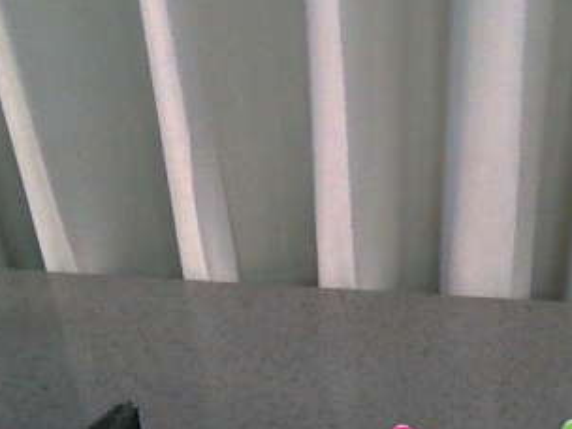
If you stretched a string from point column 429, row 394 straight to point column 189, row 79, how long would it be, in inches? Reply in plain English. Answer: Measured in 3D, the distance from point column 429, row 394 to point column 189, row 79 is 11.7 inches.
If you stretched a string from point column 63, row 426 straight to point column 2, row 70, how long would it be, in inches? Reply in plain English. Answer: Measured in 3D, the distance from point column 63, row 426 to point column 2, row 70 is 10.9 inches.
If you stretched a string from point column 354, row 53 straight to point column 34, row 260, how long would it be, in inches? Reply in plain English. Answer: Measured in 3D, the distance from point column 354, row 53 to point column 34, row 260 is 15.4 inches.
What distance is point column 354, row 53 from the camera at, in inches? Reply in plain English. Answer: By my estimate, point column 354, row 53 is 21.9 inches from the camera.
